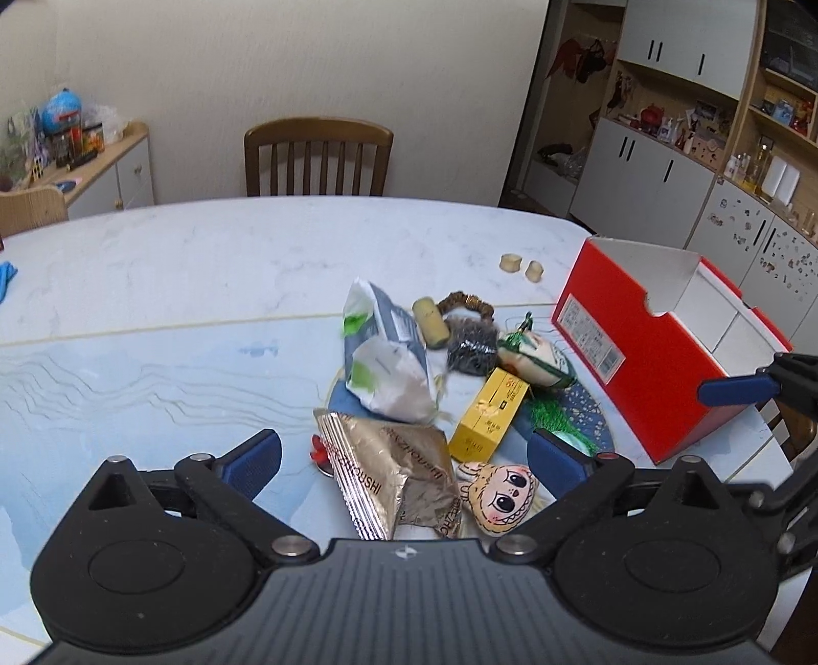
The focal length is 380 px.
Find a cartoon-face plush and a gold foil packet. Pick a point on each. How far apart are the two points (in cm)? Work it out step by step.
Cartoon-face plush: pixel (498, 495), depth ≈ 21.2 cm
Gold foil packet: pixel (393, 472), depth ≈ 19.3 cm
Gap across the image ≈ 6.7 cm
Depth gap = 21.2 - 19.3 = 1.9 cm
Straight-line distance = sqrt(gap across the image^2 + depth gap^2) = sqrt(6.7^2 + 1.9^2) = 7.0 cm
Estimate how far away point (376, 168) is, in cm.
110.2
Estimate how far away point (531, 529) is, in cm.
6.4
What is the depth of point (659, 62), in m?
1.43
